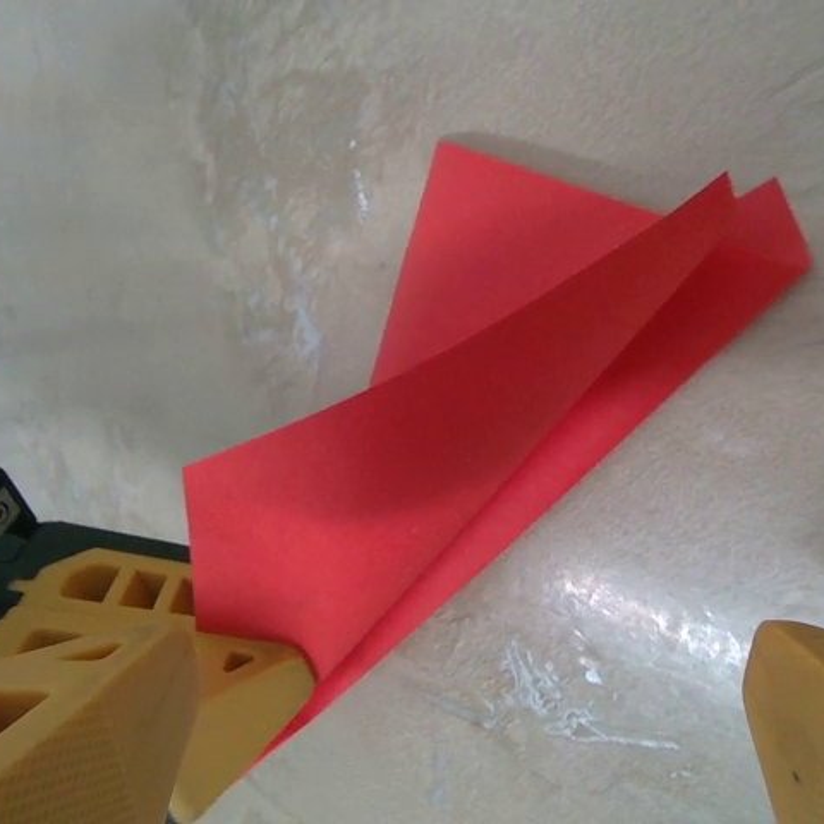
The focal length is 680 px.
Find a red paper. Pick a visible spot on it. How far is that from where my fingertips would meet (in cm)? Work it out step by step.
Where the fingertips would meet: pixel (471, 651), depth ≈ 9.4 cm
Red paper: pixel (357, 496), depth ≈ 11.5 cm
Ahead = object depth − fingertip depth = 11.5 − 9.4 = 2.1 cm
Right of the fingertips ≈ -1.9 cm
Down from the fingertips ≈ -1.9 cm
Distance = √(ahead² + right² + down²) = √(2.1² + (-1.9)² + (-1.9)²) = 3.4 cm
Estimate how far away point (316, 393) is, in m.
0.188
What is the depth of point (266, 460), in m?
0.113
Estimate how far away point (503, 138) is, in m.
0.133
